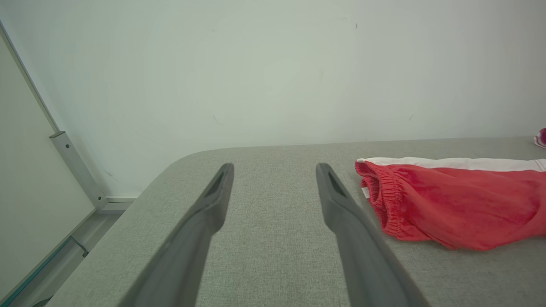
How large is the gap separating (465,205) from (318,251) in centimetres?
16.8

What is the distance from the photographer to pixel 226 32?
1.641 feet

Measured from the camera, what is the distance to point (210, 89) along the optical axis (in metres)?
0.562

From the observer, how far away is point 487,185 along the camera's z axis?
23.5 centimetres

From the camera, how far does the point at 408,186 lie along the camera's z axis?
8.84 inches

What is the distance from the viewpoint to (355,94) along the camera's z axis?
556mm

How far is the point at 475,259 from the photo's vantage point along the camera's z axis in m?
0.197

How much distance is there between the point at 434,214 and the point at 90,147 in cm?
89.3

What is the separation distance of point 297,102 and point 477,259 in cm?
48.0

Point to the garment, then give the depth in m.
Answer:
(461,204), 0.214 m

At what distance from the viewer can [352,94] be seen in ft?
1.826

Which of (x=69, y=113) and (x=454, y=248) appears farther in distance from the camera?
(x=69, y=113)

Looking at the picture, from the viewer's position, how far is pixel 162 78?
55.1 cm

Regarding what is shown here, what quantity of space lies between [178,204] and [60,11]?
61.7 centimetres

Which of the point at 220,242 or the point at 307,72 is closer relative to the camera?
the point at 220,242

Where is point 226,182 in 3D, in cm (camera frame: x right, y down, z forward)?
(-2.1, 1.0, 9.2)

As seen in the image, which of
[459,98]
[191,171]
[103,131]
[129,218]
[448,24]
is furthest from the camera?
[103,131]

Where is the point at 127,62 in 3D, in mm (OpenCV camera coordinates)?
(-390, -265, 534)
